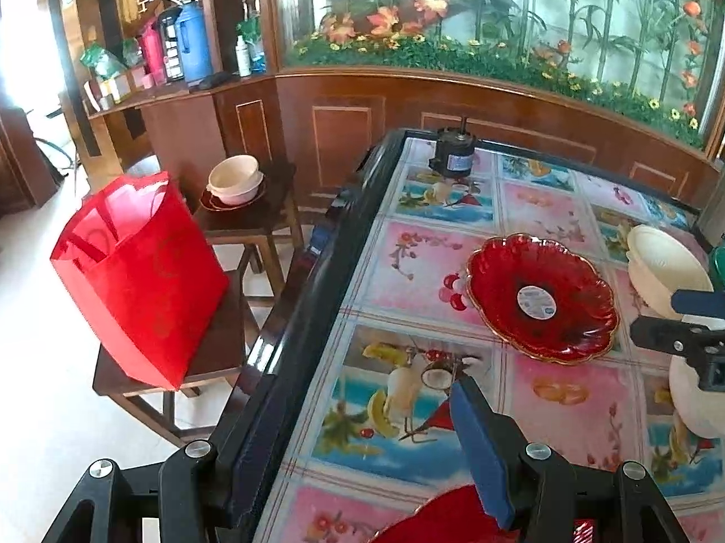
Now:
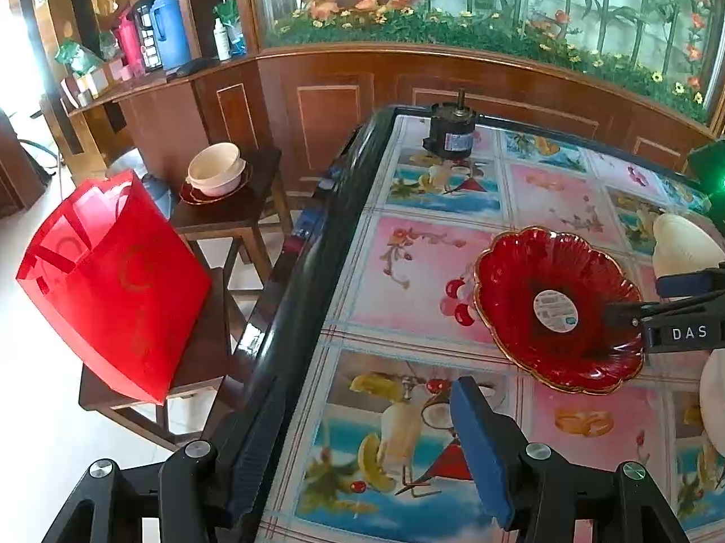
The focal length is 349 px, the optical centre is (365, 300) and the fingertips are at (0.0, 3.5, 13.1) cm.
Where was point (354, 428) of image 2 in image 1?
[365, 385]
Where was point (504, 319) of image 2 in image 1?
[492, 306]
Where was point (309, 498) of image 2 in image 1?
[325, 442]
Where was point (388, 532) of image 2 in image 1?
[391, 472]
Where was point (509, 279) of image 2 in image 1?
[497, 274]
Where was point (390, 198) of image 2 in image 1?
[399, 208]
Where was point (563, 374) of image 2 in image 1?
[541, 351]
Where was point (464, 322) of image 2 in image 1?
[458, 307]
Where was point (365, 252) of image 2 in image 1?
[378, 248]
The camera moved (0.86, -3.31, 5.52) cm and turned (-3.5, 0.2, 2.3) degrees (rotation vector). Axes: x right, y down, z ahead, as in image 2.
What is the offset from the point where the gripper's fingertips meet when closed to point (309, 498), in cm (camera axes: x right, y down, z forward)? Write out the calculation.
Match in image 1: (325, 442)
Lens distortion: too large to triangulate
Depth ≈ 18.9 cm
Right of the camera ≈ -3.5 cm
Down from the camera ≈ 12.3 cm
Offset = (right, down, depth) − fingertips = (-3.5, 12.3, 18.9) − (0.0, 3.5, 13.1) = (-3.5, 8.8, 5.8) cm
Would closing now pinch that exact spot? no
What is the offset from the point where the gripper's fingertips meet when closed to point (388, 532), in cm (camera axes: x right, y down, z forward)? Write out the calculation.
Match in image 1: (391, 472)
Lens distortion: too large to triangulate
Depth ≈ 17.5 cm
Right of the camera ≈ 1.4 cm
Down from the camera ≈ 13.9 cm
Offset = (right, down, depth) − fingertips = (1.4, 13.9, 17.5) − (0.0, 3.5, 13.1) = (1.4, 10.4, 4.4) cm
Would closing now pinch that exact spot? no
